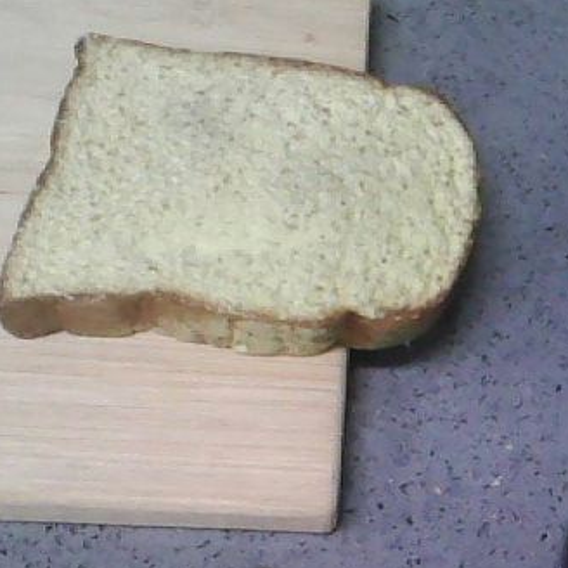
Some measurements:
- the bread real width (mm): 139
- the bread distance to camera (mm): 275
